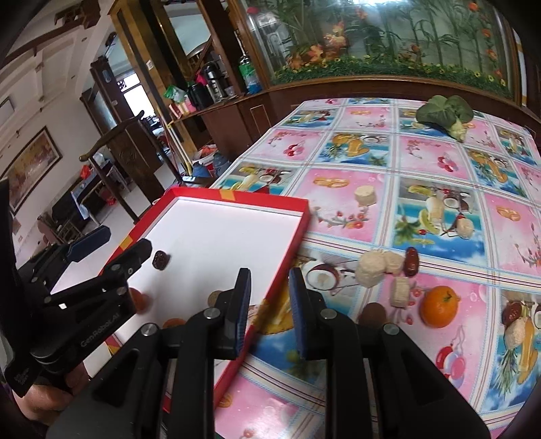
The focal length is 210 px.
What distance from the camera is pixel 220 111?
1386 millimetres

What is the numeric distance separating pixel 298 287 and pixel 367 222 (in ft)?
0.530

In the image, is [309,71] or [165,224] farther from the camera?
[309,71]

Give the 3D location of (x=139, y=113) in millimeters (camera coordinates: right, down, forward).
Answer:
(-723, -612, 882)

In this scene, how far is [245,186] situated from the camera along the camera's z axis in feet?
1.129

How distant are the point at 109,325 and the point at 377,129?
0.499 meters

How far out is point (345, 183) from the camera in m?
0.277

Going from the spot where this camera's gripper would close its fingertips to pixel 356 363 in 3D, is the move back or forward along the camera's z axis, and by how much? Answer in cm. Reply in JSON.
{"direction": "back", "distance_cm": 8.0}

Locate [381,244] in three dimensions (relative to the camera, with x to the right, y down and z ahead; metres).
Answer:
(0.119, 0.023, 0.195)

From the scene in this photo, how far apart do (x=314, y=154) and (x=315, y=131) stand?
0.110 m

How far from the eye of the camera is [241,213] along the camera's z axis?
28.7cm

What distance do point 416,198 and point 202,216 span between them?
30.5cm

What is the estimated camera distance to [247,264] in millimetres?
226

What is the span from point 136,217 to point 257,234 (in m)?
1.029

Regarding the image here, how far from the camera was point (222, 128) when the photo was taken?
5.002 ft

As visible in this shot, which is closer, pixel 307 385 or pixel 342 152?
pixel 307 385

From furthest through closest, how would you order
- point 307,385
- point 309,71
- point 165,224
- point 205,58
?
1. point 205,58
2. point 309,71
3. point 165,224
4. point 307,385

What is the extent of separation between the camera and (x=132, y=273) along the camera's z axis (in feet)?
0.410

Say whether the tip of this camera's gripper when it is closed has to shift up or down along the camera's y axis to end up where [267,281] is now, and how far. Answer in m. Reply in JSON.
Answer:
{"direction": "down", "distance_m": 0.023}

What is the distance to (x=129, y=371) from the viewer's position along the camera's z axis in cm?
4.6

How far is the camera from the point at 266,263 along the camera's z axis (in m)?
0.219

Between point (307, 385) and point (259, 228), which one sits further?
point (259, 228)

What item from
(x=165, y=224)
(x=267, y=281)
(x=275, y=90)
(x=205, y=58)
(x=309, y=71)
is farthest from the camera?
(x=205, y=58)

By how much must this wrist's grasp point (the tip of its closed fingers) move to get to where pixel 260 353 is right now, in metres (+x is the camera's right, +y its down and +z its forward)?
(-0.008, 0.079, 0.027)

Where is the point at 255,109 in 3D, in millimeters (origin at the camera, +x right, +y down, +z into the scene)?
(-92, -819, 1343)

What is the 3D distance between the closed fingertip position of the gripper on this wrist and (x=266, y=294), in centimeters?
4.5

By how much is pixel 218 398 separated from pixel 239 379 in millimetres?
27
